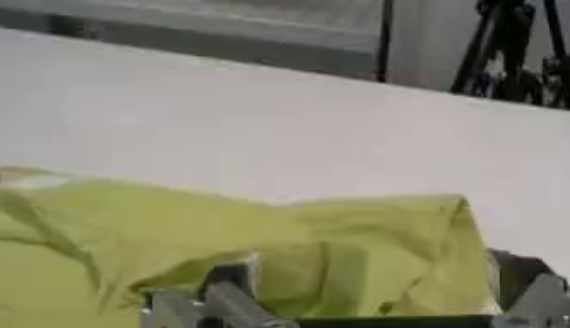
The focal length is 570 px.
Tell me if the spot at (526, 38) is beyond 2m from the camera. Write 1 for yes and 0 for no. 0
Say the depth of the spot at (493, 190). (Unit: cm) 41.2
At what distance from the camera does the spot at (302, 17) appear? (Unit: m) 1.155
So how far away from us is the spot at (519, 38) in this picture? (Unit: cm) 100.8
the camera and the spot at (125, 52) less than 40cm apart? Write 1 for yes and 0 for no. 0
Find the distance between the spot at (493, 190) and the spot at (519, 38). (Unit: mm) 708
